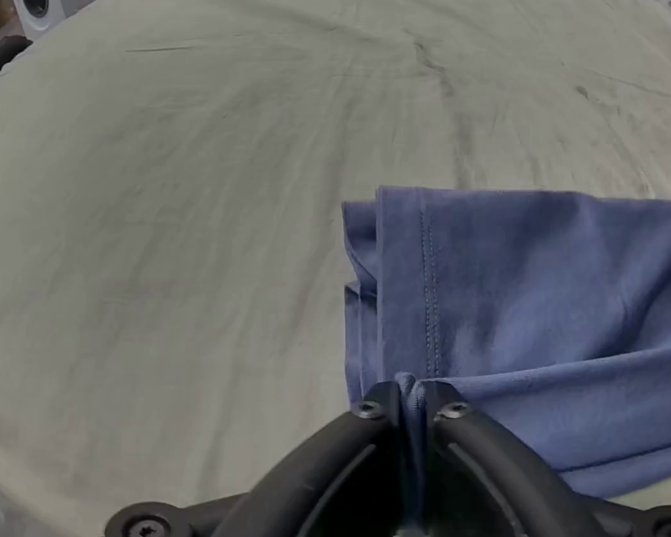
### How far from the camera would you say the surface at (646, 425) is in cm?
9.3 cm

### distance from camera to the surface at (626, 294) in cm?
12.0 cm

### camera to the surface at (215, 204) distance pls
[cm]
18.7 cm

